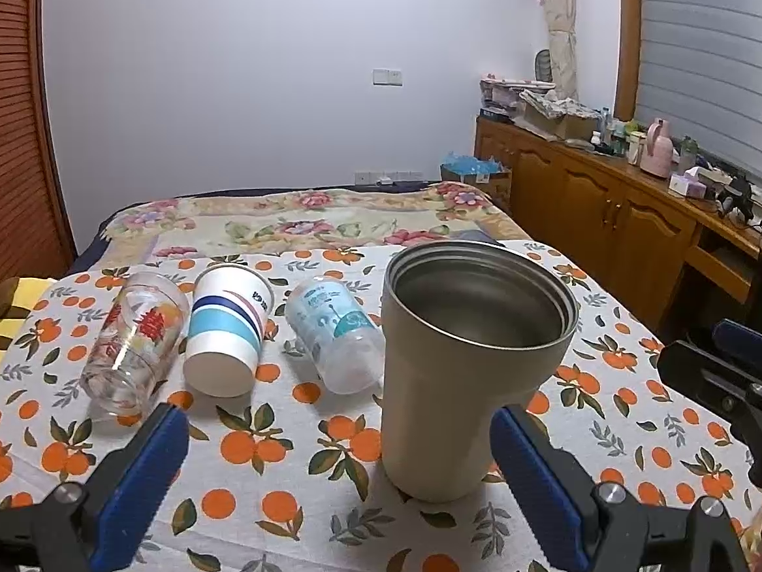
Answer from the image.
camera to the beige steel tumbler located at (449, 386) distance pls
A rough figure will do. In this image, the depth of the beige steel tumbler located at (449, 386) is roughly 0.15 metres.
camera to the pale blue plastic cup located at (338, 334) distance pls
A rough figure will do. In this image, the depth of the pale blue plastic cup located at (338, 334) is roughly 0.27 metres.
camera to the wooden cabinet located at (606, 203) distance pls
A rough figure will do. In this image, the depth of the wooden cabinet located at (606, 203) is roughly 1.35 metres.
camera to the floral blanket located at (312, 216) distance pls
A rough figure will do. In this image, the depth of the floral blanket located at (312, 216) is roughly 1.28 metres.
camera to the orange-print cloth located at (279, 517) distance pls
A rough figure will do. In this image, the depth of the orange-print cloth located at (279, 517) is roughly 0.21 metres.
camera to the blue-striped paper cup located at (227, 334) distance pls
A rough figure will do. In this image, the depth of the blue-striped paper cup located at (227, 334) is roughly 0.26 metres.
